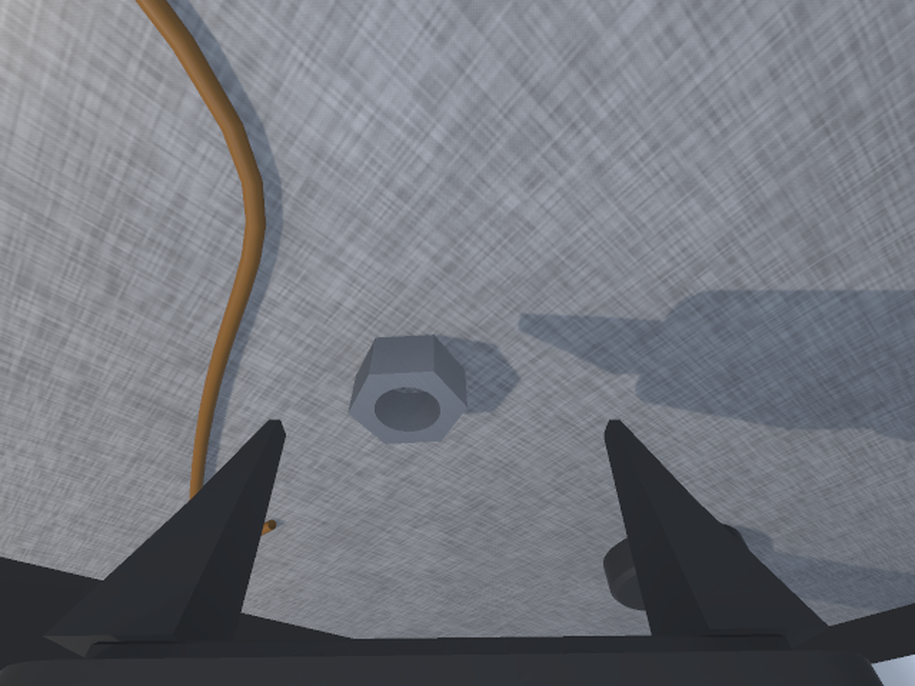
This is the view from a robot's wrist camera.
How far does the hand have to reach forward to get level with the nut?
Moving straight along its axis, the tool tip reaches the level of the nut after 5.0 centimetres.
How far does the hand have to reach forward to get level with pixel column 60, row 368?
Moving straight along its axis, the tool tip reaches the level of pixel column 60, row 368 after 5.7 centimetres.
How far does the hand have to reach forward to get level with pixel column 882, row 77?
Moving straight along its axis, the tool tip reaches the level of pixel column 882, row 77 after 6.4 centimetres.
How far does the hand have to reach forward to get level with pixel column 105, row 277?
Moving straight along its axis, the tool tip reaches the level of pixel column 105, row 277 after 5.9 centimetres.
what sideways move puts the gripper in line with the nut?
To line the gripper up with the nut, it needs to move 1.6 centimetres to the left.
Which direction and how far sideways to align the fingertips with pixel column 105, row 277?
Compared with the fingertips, pixel column 105, row 277 sits off to the side by 11.4 centimetres to the left.
Pixel column 60, row 368 - right of the hand or not? True or false?
false
